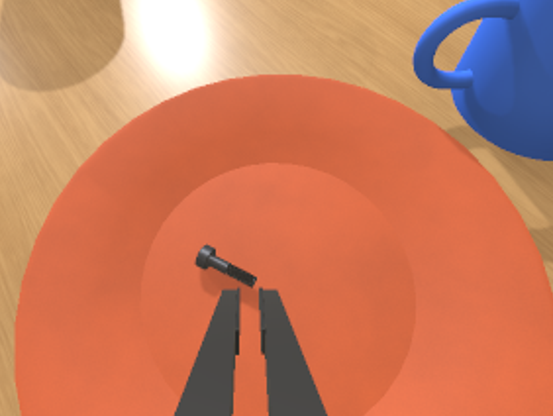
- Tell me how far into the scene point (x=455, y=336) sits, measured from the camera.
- 18.0cm
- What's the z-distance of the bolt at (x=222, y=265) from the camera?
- 18.8cm
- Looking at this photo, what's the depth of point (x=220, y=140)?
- 21.9cm
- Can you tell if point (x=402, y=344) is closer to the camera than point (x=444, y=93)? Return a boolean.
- true
